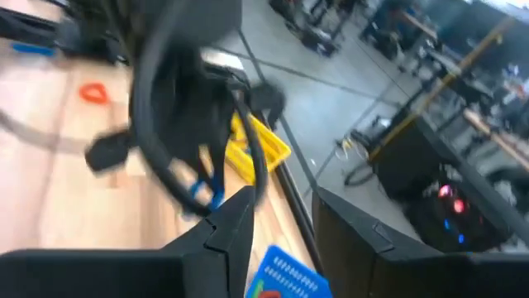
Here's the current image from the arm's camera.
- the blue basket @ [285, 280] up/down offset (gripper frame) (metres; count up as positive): -0.26
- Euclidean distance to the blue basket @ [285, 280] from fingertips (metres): 0.34
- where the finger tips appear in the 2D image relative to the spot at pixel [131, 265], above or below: above
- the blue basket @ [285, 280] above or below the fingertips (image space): below
